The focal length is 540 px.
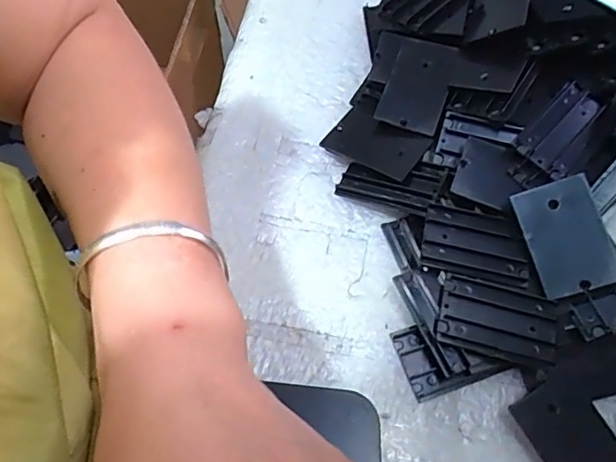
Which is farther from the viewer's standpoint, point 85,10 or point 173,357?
point 85,10

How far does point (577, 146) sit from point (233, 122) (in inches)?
7.58

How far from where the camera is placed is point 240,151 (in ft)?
1.045

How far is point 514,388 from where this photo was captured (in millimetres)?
266

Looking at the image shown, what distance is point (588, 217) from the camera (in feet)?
0.870

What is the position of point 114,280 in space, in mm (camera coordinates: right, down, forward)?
(-65, 17, 182)

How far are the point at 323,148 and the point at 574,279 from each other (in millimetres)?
151

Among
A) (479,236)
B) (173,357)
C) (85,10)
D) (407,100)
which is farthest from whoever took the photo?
(407,100)

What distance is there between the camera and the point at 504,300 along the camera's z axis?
26.3 cm

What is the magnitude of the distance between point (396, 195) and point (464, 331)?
0.082 meters

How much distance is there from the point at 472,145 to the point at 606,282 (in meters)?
0.099

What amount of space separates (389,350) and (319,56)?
0.199m

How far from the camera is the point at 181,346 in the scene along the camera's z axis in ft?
0.543

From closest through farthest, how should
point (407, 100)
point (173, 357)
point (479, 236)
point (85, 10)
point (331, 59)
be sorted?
point (173, 357) → point (85, 10) → point (479, 236) → point (407, 100) → point (331, 59)

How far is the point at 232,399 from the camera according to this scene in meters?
0.157

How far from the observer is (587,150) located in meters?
0.285

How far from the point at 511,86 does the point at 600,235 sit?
0.095 m

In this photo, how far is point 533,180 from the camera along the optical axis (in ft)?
0.931

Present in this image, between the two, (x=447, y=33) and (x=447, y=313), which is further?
(x=447, y=33)

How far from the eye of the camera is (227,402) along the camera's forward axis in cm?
15.5

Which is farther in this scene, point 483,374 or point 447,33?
point 447,33

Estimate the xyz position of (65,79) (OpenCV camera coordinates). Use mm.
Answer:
(-101, -63, 226)

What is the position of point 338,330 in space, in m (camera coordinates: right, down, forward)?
(0.015, 0.051, 0.274)
